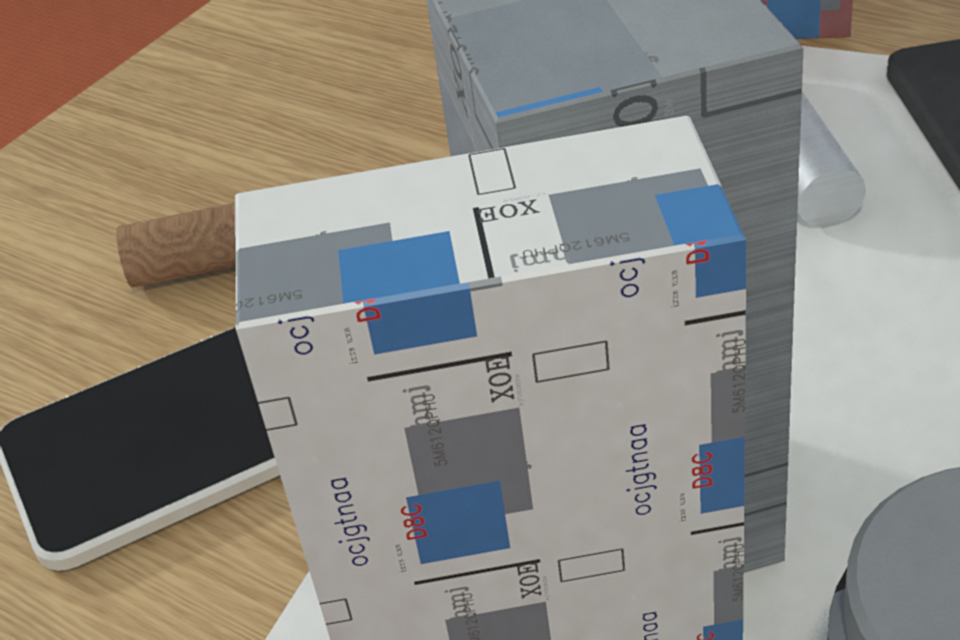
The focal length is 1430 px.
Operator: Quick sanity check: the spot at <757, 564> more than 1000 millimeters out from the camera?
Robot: no
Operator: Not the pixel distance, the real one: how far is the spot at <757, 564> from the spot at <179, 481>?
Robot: around 191 millimeters
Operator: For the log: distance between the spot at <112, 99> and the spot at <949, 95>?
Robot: around 384 millimeters
